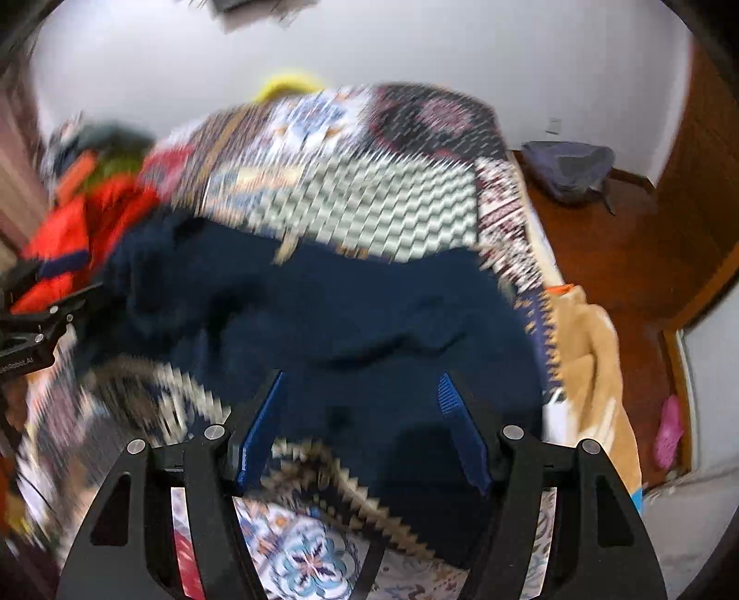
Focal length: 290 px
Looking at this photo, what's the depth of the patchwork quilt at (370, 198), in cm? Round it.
34 cm

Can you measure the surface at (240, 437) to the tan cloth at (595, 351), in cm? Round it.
25 cm

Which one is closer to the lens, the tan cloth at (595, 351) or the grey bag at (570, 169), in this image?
the tan cloth

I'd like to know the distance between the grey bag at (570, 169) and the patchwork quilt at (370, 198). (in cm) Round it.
106 cm

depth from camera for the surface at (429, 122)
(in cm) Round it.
40 cm

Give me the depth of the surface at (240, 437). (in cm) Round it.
7 cm

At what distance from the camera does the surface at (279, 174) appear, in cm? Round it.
39 cm

